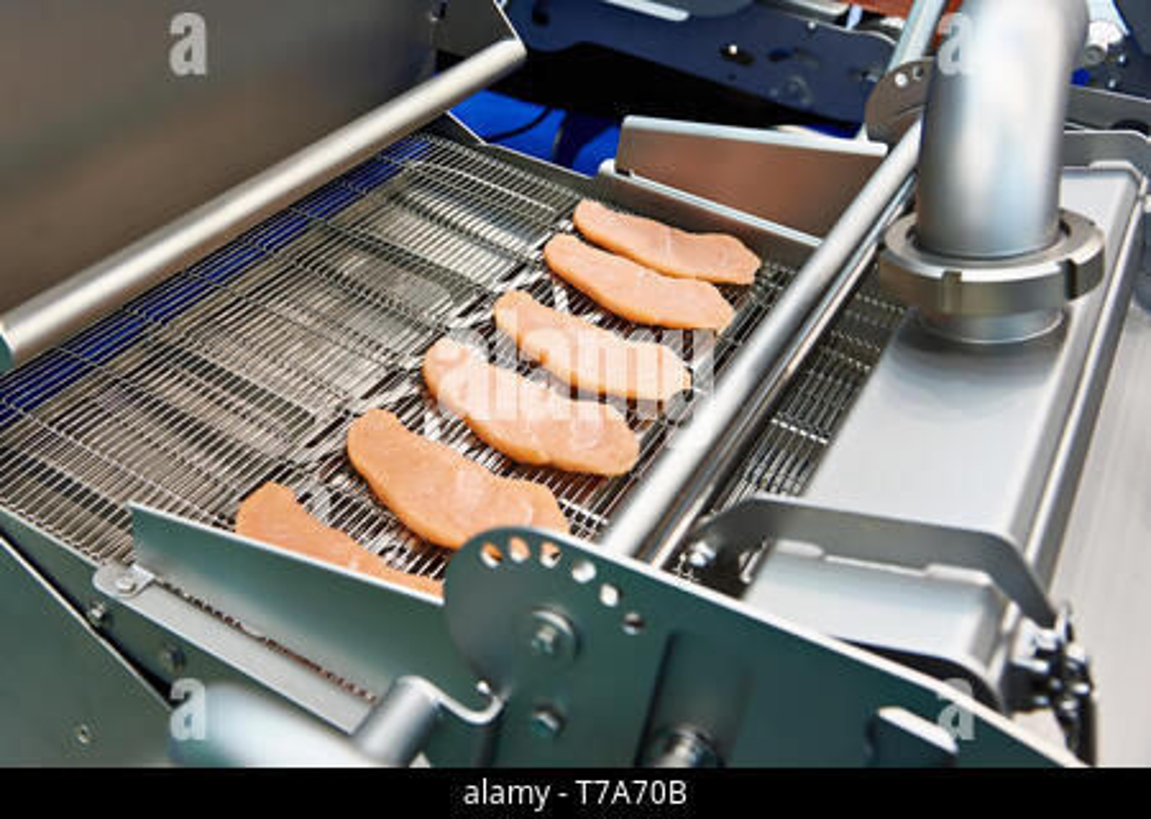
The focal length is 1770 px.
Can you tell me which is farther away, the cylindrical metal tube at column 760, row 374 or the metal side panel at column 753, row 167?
The metal side panel.

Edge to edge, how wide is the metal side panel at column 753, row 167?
~11 centimetres.

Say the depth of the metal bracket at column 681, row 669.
~140 centimetres.

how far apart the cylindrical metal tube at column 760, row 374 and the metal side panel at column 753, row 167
~55 centimetres.

